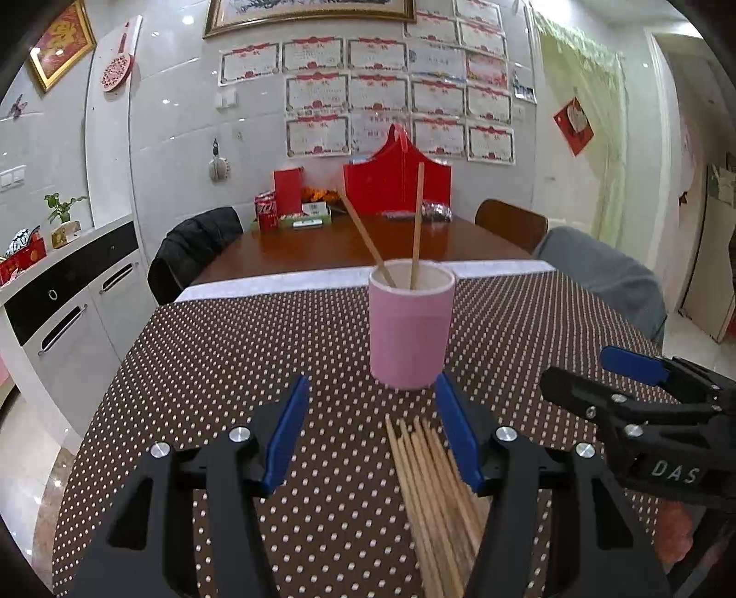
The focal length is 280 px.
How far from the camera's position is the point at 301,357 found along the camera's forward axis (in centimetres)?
31.7

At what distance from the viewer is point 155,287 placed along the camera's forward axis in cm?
58.1

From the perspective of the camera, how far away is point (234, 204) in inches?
43.25

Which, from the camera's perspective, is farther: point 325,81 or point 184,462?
point 325,81

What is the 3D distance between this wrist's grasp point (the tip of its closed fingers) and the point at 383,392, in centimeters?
14.9

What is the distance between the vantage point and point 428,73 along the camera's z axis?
922mm

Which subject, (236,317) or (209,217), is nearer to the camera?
(236,317)

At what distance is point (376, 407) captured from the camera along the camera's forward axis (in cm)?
25.4

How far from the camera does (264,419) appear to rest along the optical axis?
0.272ft

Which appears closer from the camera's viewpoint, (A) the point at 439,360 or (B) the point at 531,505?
(B) the point at 531,505

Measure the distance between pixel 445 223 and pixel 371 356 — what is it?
0.754 metres

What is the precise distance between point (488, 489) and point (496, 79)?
1.579 m

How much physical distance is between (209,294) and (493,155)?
1342mm

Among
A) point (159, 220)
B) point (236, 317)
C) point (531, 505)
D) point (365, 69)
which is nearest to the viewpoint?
point (531, 505)

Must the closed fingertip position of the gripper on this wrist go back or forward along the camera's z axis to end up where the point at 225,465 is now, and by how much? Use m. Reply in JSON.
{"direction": "back", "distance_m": 0.072}

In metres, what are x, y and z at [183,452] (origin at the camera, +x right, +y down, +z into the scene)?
(-0.058, 0.045, 0.065)

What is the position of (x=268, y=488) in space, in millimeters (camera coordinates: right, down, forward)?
(-27, 48, 60)

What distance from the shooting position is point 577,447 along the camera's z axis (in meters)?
0.060

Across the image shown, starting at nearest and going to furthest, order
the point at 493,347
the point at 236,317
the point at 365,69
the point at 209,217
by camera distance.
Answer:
1. the point at 493,347
2. the point at 236,317
3. the point at 209,217
4. the point at 365,69

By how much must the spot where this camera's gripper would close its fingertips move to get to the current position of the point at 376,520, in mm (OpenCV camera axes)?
(4, 114, 27)

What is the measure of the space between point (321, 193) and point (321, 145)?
9.44 inches

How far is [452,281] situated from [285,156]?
109.9cm

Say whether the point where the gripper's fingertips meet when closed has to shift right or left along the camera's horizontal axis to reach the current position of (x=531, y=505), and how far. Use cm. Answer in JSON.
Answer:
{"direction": "right", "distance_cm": 3.8}

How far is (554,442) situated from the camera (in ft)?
0.651

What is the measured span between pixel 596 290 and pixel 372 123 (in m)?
1.046

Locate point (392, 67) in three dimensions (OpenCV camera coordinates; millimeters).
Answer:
(96, -1045, 897)

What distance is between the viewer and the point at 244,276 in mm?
535
